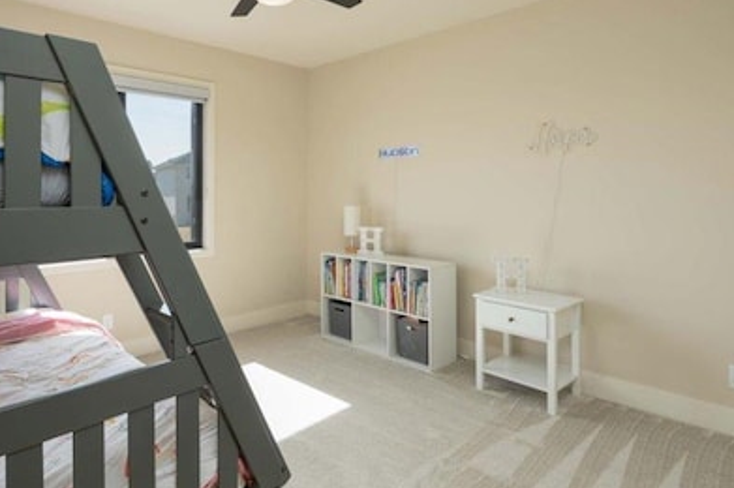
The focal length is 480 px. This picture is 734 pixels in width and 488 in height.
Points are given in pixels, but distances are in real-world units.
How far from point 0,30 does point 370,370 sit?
293cm

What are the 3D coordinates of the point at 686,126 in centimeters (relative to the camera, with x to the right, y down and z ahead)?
(160, -63, 267)

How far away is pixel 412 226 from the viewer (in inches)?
151

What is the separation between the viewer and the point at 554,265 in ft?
10.4

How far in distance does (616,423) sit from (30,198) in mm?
2850

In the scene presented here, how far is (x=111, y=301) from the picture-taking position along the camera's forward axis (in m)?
3.20

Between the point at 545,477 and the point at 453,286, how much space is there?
4.75 ft

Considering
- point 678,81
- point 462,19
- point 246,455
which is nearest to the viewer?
point 246,455

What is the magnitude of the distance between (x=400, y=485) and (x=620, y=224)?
184 centimetres

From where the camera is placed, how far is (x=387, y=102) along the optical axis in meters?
3.84

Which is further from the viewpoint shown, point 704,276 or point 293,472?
point 704,276

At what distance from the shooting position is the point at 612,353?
3014mm

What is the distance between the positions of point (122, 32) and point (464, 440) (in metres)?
3.26

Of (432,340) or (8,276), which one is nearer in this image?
(8,276)

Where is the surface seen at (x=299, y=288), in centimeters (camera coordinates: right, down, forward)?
(-67, 39, 455)

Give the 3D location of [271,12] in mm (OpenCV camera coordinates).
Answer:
(-631, -1513, 2911)

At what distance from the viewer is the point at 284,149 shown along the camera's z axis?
428 cm

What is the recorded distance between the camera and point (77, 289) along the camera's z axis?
303cm

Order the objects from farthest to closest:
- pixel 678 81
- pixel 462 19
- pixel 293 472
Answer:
pixel 462 19 → pixel 678 81 → pixel 293 472

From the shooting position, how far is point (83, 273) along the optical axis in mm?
3050

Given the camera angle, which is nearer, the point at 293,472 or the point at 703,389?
the point at 293,472

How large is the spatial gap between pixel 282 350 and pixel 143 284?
7.57ft

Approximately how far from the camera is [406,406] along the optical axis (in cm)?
283
